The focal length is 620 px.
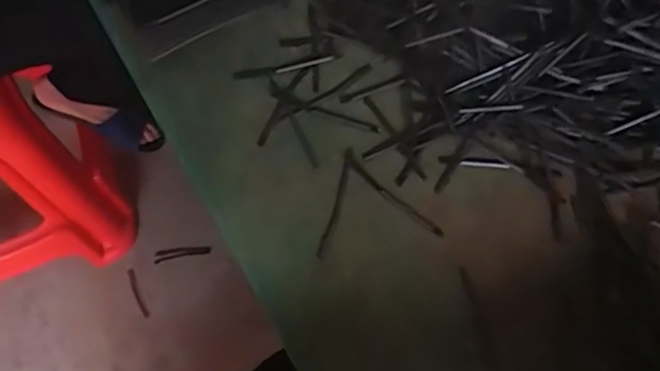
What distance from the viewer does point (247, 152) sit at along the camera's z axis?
51.0cm

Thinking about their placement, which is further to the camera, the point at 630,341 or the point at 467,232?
the point at 467,232

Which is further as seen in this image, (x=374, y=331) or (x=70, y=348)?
(x=70, y=348)

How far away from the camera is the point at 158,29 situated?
52.4cm

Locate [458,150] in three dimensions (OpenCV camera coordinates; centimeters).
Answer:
(10.4, -2.8, 50.1)

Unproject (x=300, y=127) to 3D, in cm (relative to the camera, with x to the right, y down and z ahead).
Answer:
(-2.5, -4.8, 51.7)

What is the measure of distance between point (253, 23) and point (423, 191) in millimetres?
213

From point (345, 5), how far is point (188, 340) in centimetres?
67.8

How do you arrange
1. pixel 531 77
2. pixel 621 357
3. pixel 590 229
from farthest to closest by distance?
1. pixel 531 77
2. pixel 590 229
3. pixel 621 357

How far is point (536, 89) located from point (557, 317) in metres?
0.190

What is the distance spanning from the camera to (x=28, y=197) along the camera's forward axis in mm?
951

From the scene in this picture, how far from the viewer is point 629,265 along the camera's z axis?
444 millimetres

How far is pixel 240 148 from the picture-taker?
1.680ft

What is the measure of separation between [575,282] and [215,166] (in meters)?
0.289

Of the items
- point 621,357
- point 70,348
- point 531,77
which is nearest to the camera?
point 621,357

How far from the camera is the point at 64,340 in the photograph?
41.58 inches

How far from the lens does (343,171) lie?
19.52 inches

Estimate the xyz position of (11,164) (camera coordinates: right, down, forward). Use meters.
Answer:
(-0.459, -0.030, 0.901)

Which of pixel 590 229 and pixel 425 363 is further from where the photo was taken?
pixel 590 229

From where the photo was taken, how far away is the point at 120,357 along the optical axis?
1.038 metres

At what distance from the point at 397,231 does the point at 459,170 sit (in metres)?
0.074

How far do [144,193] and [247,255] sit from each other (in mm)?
703

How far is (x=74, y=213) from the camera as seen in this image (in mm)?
1036
